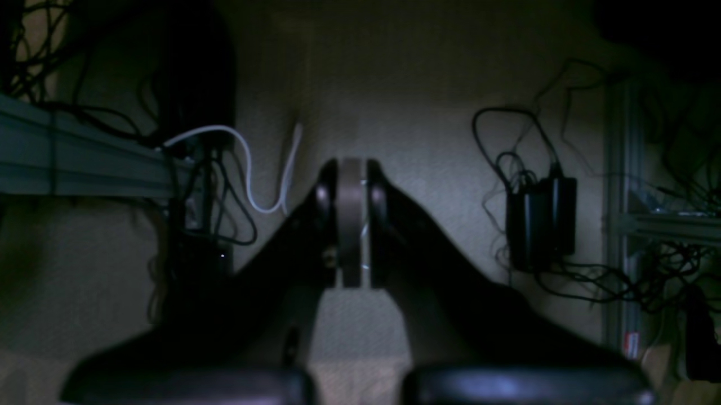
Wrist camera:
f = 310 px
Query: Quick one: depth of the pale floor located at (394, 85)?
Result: approx. 729 millimeters
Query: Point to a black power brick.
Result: (541, 221)
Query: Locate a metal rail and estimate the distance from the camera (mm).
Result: (85, 169), 260 millimeters
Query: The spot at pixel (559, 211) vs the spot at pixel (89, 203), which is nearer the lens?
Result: the spot at pixel (89, 203)
